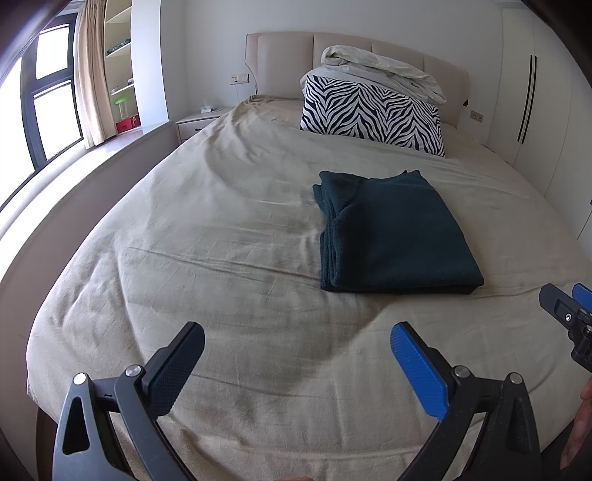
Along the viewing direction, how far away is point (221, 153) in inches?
21.4
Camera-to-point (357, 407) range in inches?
6.4
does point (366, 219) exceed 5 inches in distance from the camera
yes
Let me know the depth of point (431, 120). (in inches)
26.6
